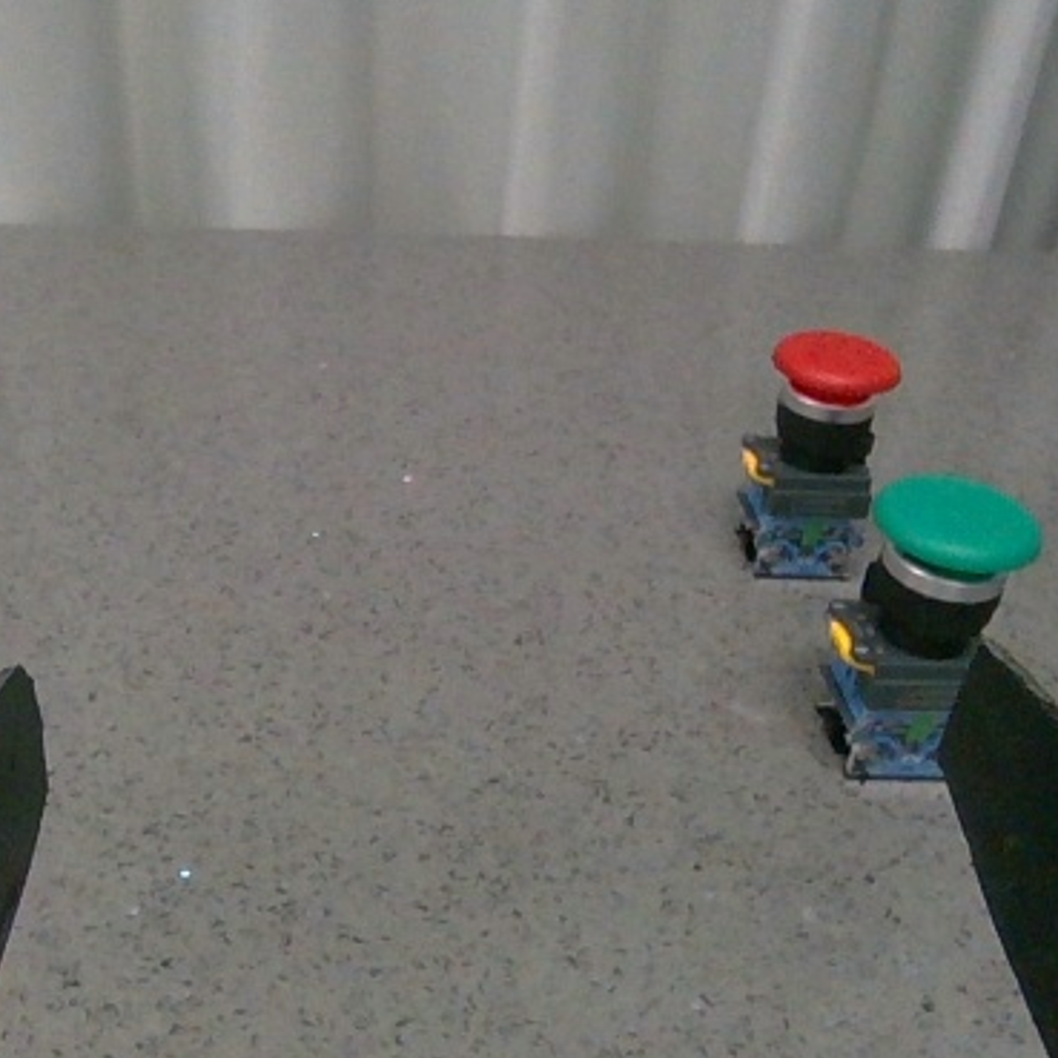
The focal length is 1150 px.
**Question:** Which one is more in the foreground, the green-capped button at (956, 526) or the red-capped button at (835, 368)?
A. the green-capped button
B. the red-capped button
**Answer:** A. the green-capped button

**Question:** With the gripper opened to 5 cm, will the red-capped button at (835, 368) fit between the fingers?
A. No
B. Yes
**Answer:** B. Yes

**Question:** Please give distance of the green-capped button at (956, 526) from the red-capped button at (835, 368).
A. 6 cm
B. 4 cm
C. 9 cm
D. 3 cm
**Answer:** C. 9 cm

